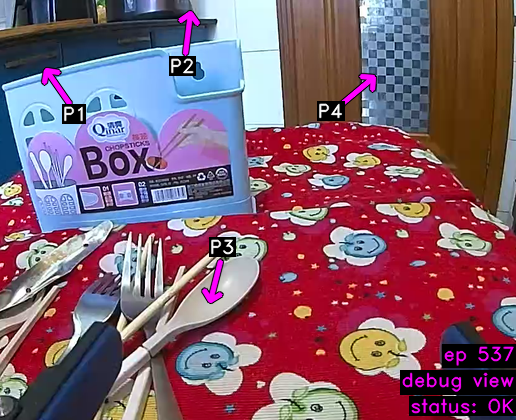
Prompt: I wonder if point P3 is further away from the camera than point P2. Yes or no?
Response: No

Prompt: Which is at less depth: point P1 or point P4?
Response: Point P1

